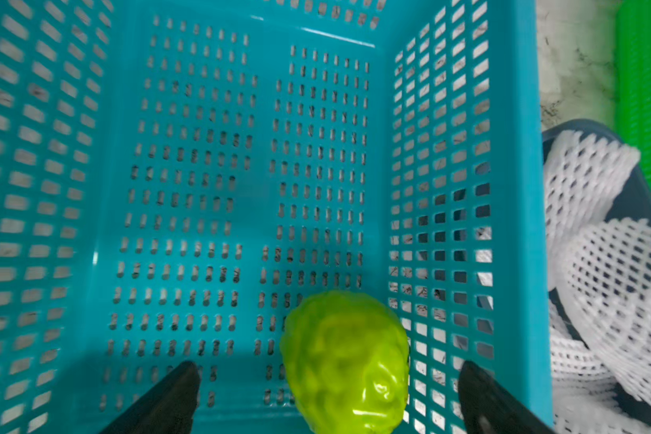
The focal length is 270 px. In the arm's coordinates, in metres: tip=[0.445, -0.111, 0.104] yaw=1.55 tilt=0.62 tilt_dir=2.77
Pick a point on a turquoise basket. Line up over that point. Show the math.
Turquoise basket: at (510, 188)
Spot straight below the gripper: (301, 337)
Error right in the picture: about 0.091 m
Error up in the picture: about 0.069 m
Picture right, in the arm's axes = (cos(yaw), sin(yaw)) = (cos(1.55), sin(1.55)) = (0.021, 1.000)
Picture up, in the arm's axes = (-sin(yaw), cos(yaw)) = (-1.000, 0.021)
Move = error right * picture right + error up * picture up = 0.091 * (0.021, 1.000) + 0.069 * (-1.000, 0.021) = (-0.067, 0.092) m
New position = tip + move = (0.445, -0.111) + (-0.067, 0.092) = (0.378, -0.019) m
Distance to move = sqrt((-0.067)^2 + 0.092^2) = 0.114 m
Lined up before the move (within 0.02 m)? 0.114 >= 0.02, so no
